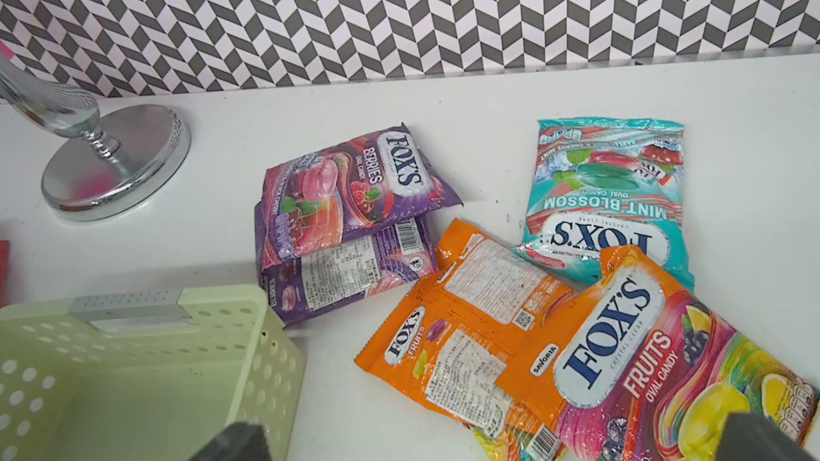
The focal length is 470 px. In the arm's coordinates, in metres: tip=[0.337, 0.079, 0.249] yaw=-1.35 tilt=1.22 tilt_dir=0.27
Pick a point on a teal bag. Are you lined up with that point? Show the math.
Teal bag: pixel (606, 190)
Where the gripper would land if it went straight down: below the picture
Gap right in the picture ≈ 0.093 m
Gap up in the picture ≈ 0.228 m
Picture right, in the arm's axes = (cos(yaw), sin(yaw)) = (cos(-1.35), sin(-1.35)) = (0.219, -0.976)
Picture up, in the arm's axes = (-sin(yaw), cos(yaw)) = (0.976, 0.219)
Move = gap right × picture right + gap up × picture up = 0.093 × (0.219, -0.976) + 0.228 × (0.976, 0.219) = (0.243, -0.041) m
New position = tip + move = (0.337, 0.079) + (0.243, -0.041) = (0.580, 0.038) m
Length of the move = √(0.243² + (-0.041)²) = 0.246 m
Lined up (within 0.02 m)? 0.246 ≥ 0.02, so no
